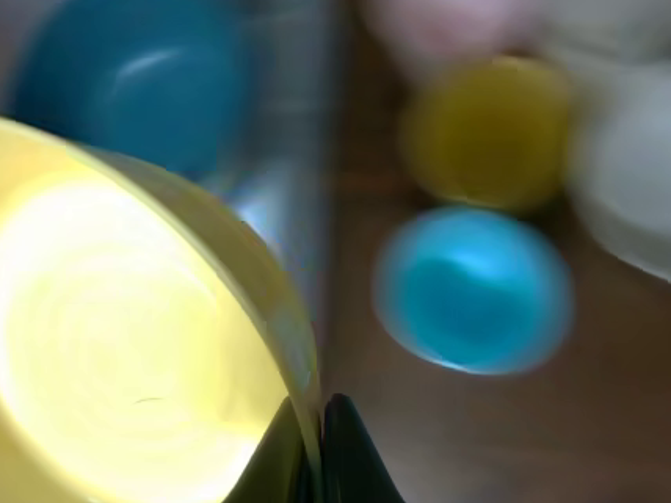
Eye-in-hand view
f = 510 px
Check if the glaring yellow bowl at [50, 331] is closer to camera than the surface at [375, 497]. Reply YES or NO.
NO
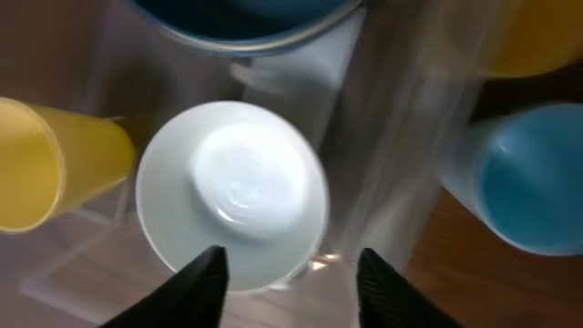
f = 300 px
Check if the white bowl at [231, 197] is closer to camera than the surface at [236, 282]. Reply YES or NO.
NO
